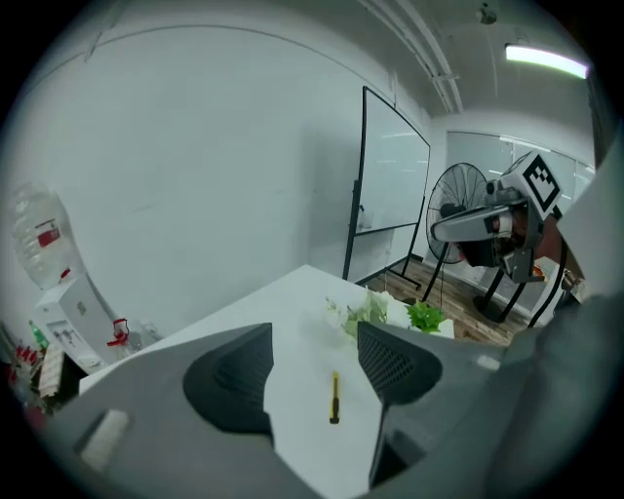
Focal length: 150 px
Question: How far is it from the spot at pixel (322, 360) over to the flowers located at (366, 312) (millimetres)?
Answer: 141 millimetres

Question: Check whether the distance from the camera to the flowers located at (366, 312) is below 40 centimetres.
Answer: yep

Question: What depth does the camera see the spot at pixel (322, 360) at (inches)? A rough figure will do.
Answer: 11 inches

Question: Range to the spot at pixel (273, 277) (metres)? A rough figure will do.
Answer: 0.98 metres

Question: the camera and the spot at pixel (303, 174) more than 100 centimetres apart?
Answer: nope

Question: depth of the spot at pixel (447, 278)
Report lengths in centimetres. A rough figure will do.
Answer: 191 centimetres

